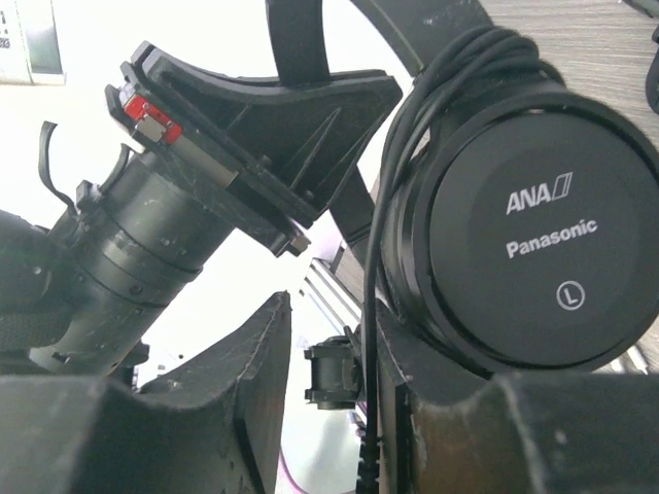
For the point at column 200, row 365 versus the point at column 313, row 153, closer to the camera is the point at column 200, row 365.
The depth of the point at column 184, row 126 is 16.6 cm.
Judging by eye, the point at column 268, row 66 is 69.0 cm from the camera.
In this image, the depth of the point at column 301, row 249 is roughly 20.2 cm.
The camera sees the point at column 7, row 427 at a depth of 3.2 cm.
The point at column 339, row 54 has a depth from the camera of 73.0 cm.
The distance separating the point at column 200, row 365 and the point at column 7, row 427 is roughly 5.6 cm.
